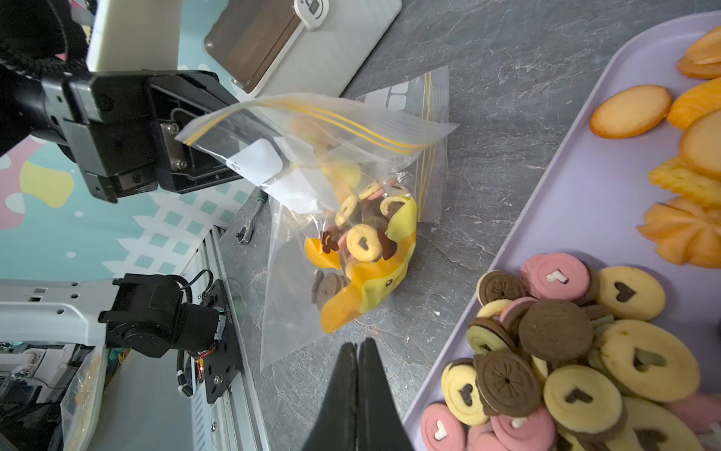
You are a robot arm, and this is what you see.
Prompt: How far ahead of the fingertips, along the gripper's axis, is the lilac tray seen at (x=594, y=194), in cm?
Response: 11.2 cm forward.

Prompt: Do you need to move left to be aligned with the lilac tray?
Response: No.

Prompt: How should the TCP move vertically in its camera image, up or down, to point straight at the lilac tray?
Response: Looks like up.

